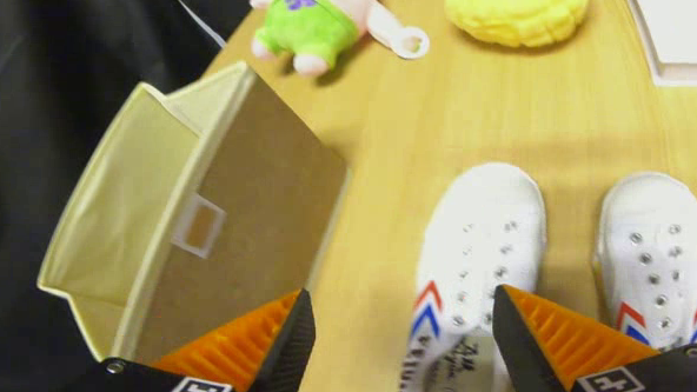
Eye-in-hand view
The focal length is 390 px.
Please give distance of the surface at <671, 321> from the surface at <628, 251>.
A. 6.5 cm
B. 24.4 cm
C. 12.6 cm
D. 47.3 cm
A
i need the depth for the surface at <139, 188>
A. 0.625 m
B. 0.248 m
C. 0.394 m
C
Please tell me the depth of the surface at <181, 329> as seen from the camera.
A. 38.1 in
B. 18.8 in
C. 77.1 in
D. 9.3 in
D
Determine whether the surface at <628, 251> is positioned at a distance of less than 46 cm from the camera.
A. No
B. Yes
B
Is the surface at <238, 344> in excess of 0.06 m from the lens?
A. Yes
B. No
A
